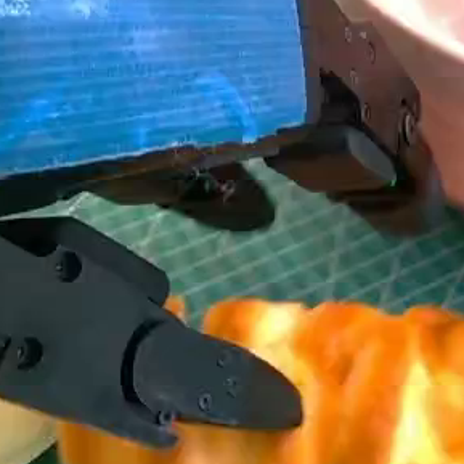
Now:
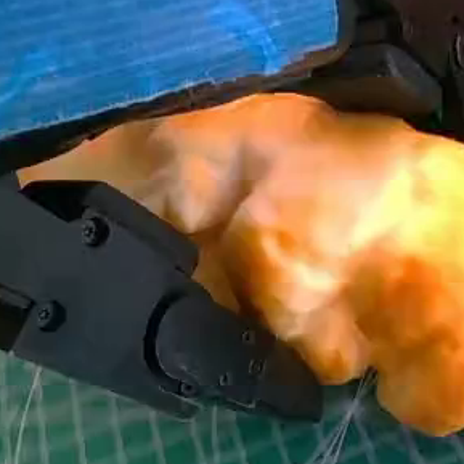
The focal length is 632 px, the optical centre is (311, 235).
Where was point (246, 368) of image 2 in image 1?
on the gripper
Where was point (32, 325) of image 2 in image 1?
on the gripper
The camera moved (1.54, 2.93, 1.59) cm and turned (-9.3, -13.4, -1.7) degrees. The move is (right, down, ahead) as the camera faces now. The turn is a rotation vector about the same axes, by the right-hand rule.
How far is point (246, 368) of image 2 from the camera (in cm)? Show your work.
In image 1: it moves with the camera, so can't triangulate
Estimated depth: about 10.3 cm
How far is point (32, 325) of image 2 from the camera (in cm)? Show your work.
In image 1: it moves with the camera, so can't triangulate
Estimated depth: about 7.6 cm
